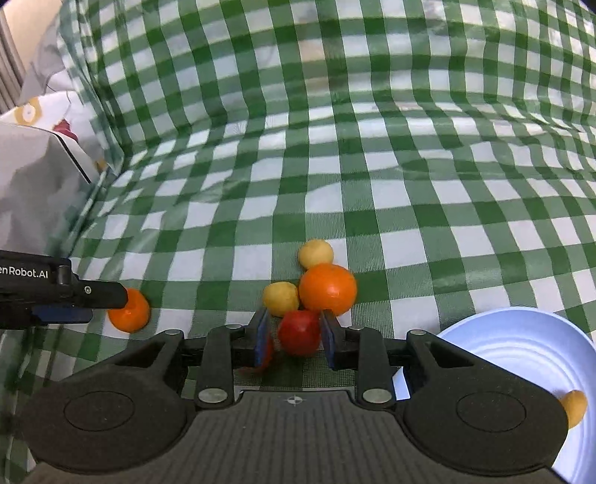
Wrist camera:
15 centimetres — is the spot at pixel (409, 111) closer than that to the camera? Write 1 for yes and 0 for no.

0

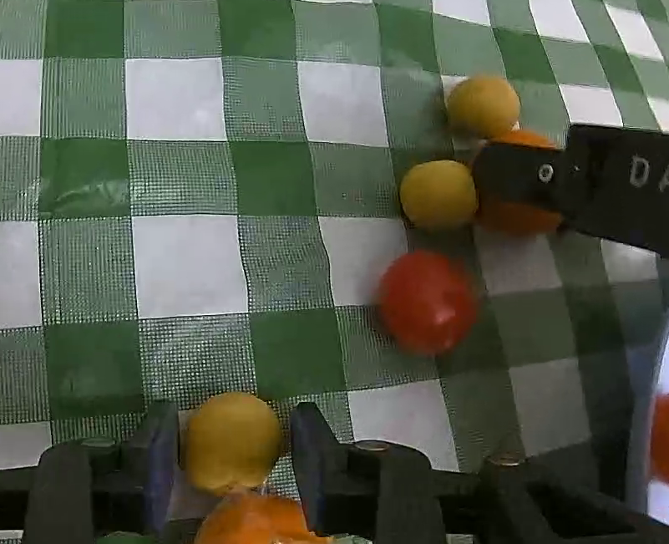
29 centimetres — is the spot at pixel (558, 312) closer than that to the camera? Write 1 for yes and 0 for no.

1

